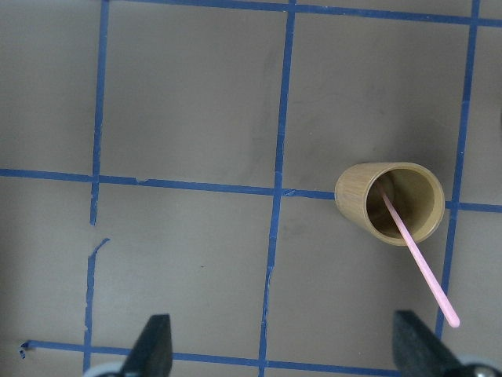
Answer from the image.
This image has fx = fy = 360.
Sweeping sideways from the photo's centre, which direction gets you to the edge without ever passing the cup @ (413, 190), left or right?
Left
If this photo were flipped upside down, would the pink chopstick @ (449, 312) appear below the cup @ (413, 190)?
No
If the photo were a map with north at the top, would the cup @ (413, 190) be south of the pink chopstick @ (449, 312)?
No
